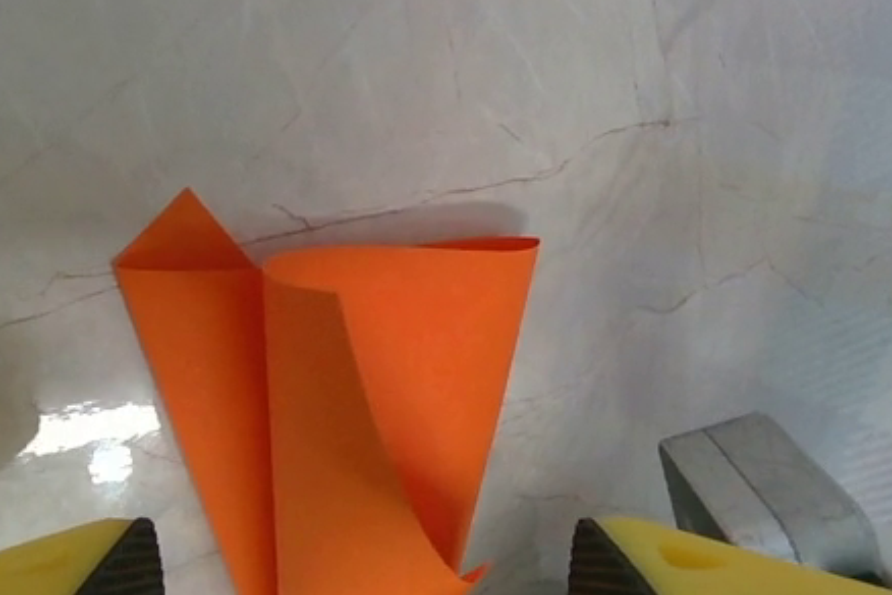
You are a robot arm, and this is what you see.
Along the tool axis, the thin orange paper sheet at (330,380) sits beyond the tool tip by 27 millimeters.
